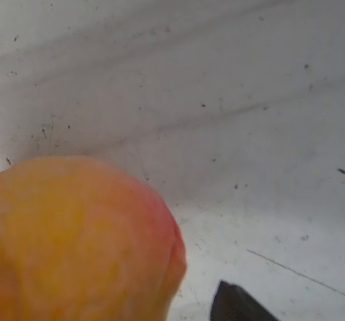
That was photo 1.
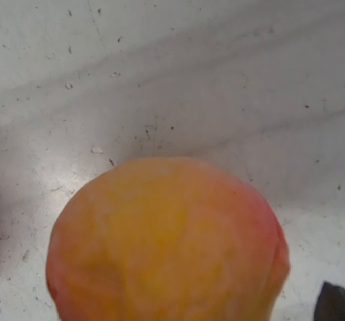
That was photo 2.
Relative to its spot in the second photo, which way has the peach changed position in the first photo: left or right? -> Left.
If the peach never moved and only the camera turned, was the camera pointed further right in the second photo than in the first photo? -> No.
